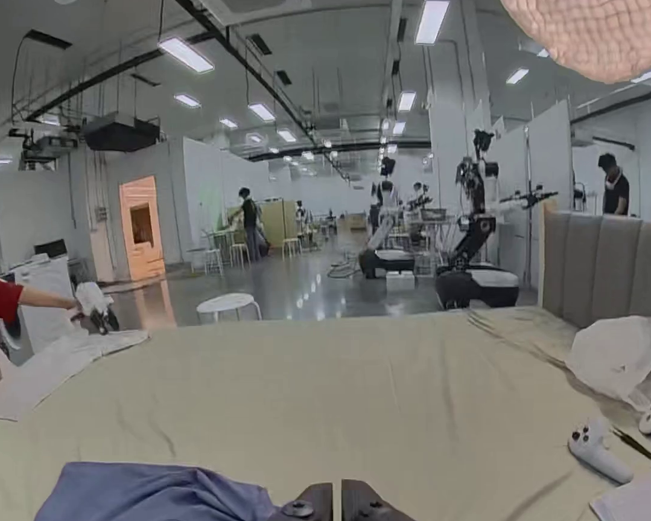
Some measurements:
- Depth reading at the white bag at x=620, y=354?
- The depth is 0.51m.
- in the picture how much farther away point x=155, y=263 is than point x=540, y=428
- About 6.77m further away.
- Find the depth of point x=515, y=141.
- Close to 3.39m.
